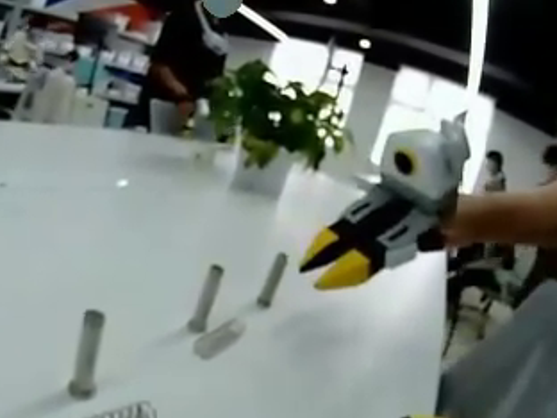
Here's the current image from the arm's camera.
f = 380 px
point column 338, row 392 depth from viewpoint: 0.283 m
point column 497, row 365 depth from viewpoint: 0.326 m
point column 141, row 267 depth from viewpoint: 0.369 m
